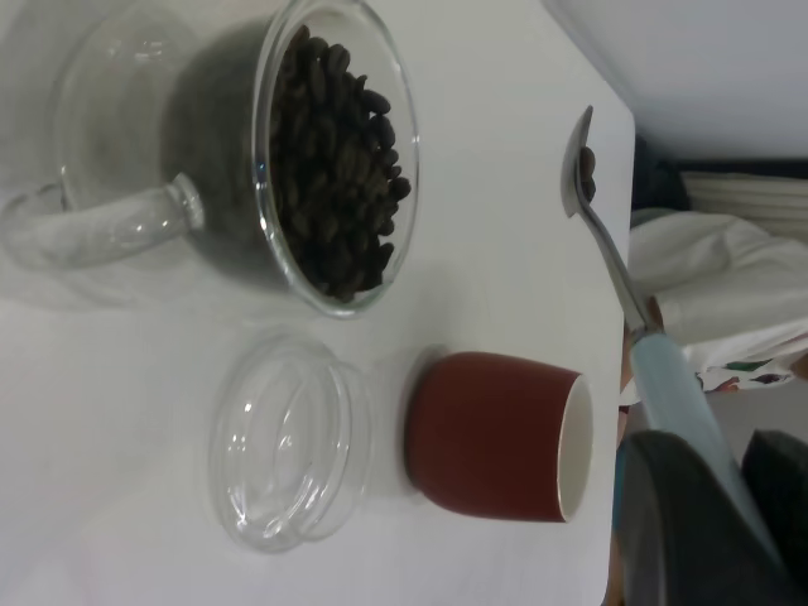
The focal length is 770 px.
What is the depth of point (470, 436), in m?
0.40
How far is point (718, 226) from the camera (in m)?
1.08
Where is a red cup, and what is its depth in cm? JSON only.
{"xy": [498, 441], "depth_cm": 39.6}
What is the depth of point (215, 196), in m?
0.19
